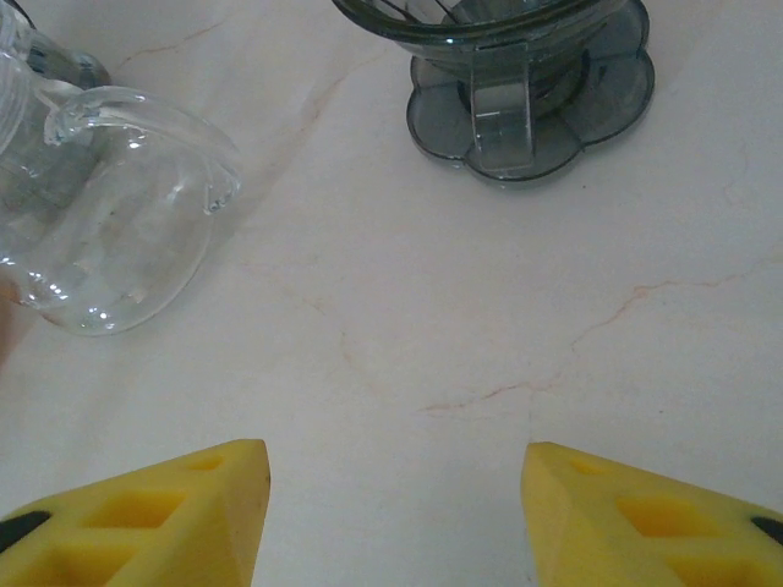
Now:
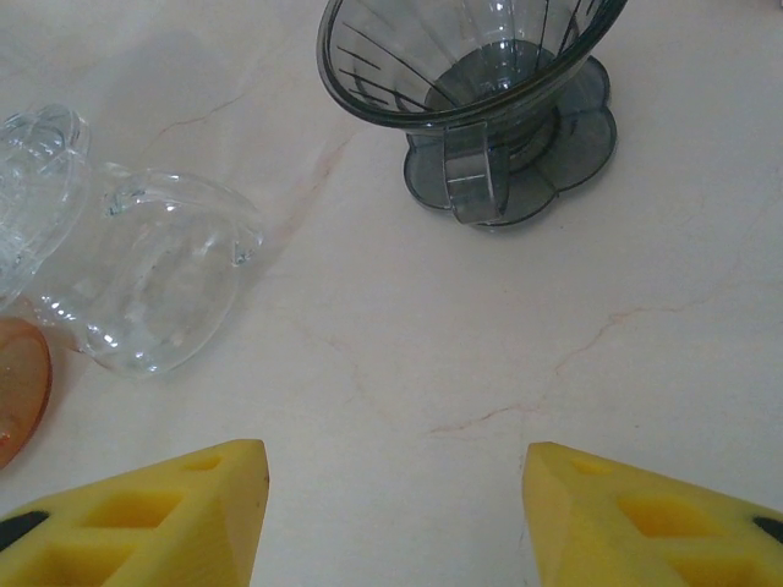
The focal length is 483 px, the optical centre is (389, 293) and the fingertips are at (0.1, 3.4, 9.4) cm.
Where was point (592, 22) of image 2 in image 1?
out of view
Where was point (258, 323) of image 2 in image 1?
[233, 280]
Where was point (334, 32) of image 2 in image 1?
out of view
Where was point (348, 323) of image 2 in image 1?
[336, 284]
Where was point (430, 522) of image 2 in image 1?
[423, 509]
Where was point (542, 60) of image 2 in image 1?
out of view
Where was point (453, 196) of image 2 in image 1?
[481, 134]
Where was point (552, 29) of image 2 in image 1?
out of view
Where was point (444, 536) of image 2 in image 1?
[439, 524]
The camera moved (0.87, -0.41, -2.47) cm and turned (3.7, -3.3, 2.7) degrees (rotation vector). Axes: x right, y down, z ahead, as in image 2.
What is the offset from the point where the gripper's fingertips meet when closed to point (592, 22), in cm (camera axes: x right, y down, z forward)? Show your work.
In image 1: out of view, so can't triangulate
Depth by eye ~ 13.0 cm
Right of the camera ~ 5.6 cm
Down from the camera ~ -7.4 cm
From the fingertips = (right, down, depth) - fingertips = (5.6, -7.4, 13.0) - (0.1, 3.4, 9.4) = (5.5, -10.8, 3.6) cm
Would the fingertips close on that exact spot? no
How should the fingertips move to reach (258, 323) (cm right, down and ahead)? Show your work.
In image 1: (233, 280)
Lens distortion: small
With the camera's turn undone = (233, 280) rotated by (-3.7, 3.3, -2.7) degrees = (263, 318)
Shift in x = 263 - 258 = 5 px, too small to triangulate
Depth by eye ~ 24.6 cm
Right of the camera = (x - centre x) * depth / focal length = (258 - 389) * 24.6 / 483 = -6.7 cm
Down from the camera = (y - centre y) * depth / focal length = (323 - 293) * 24.6 / 483 = 1.5 cm
From the fingertips = (right, down, depth) - fingertips = (-6.7, 1.5, 24.6) - (0.1, 3.4, 9.4) = (-6.8, -1.9, 15.2) cm
Would the fingertips close on that exact spot? no
